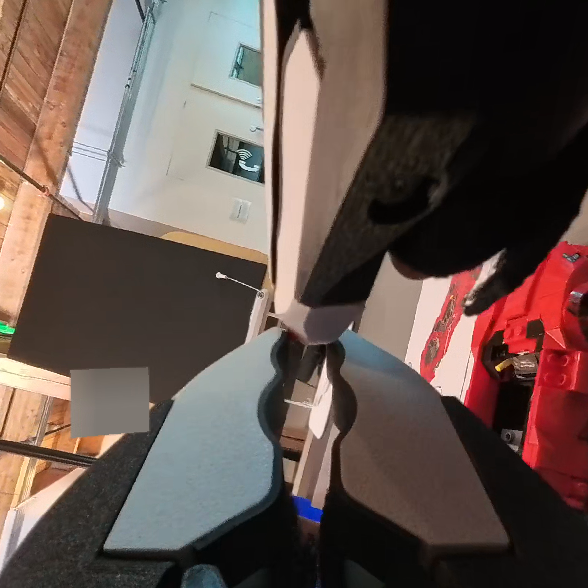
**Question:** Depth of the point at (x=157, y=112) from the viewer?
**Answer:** Approximately 518.3 cm.

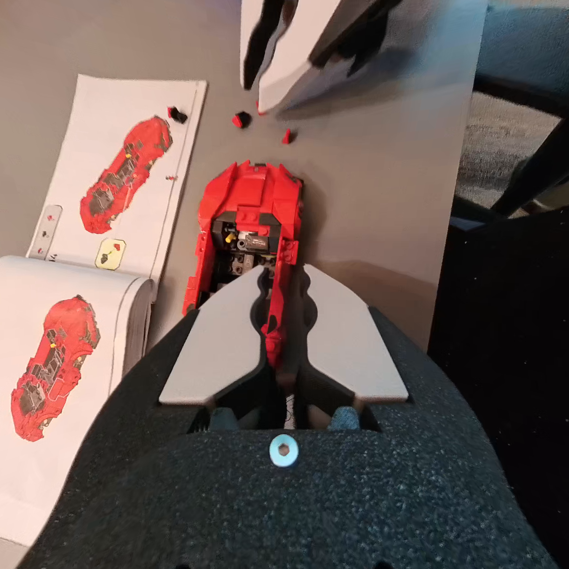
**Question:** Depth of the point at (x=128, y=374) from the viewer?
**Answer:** Approximately 7.1 cm.

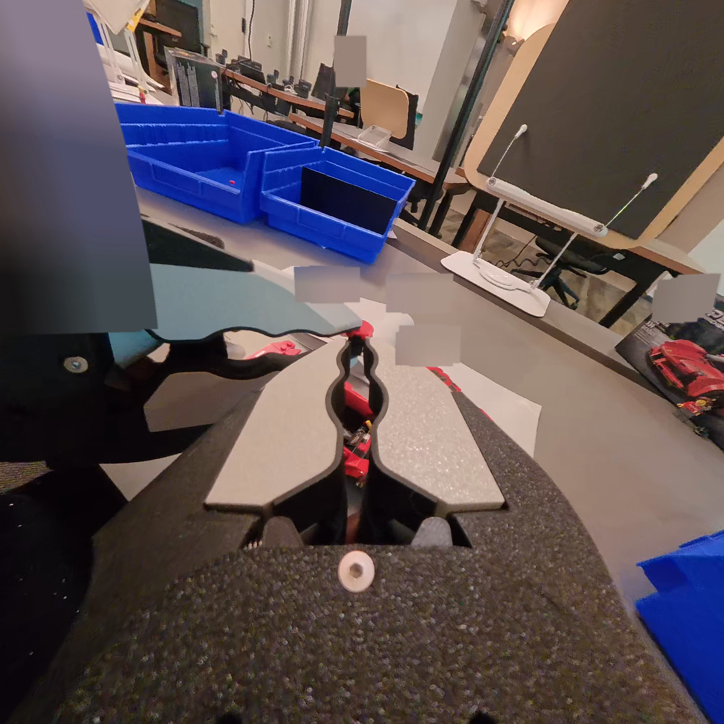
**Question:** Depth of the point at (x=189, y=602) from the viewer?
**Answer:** Approximately 4.6 cm.

